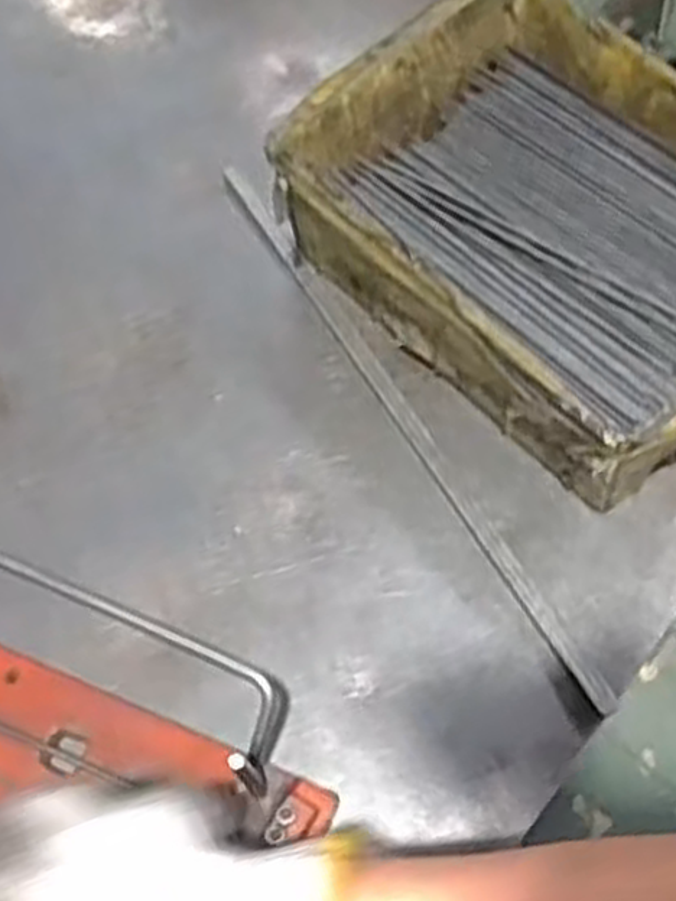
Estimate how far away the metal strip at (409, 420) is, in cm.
55.2
